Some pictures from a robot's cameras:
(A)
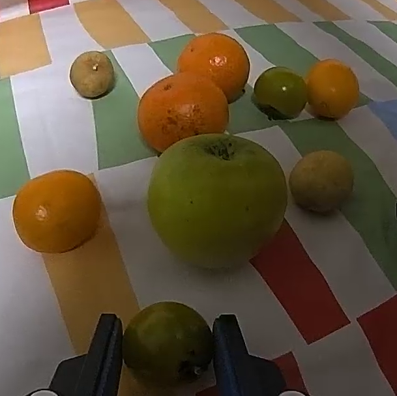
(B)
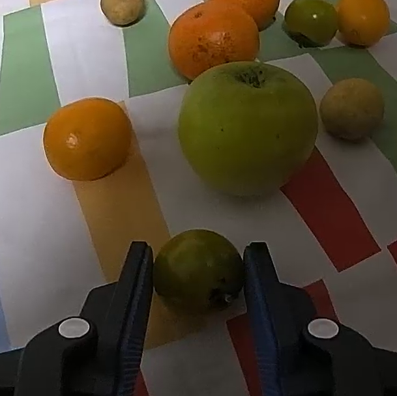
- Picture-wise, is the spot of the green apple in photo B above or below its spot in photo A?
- above
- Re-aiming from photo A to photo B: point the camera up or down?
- down
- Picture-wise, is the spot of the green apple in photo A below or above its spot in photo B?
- below
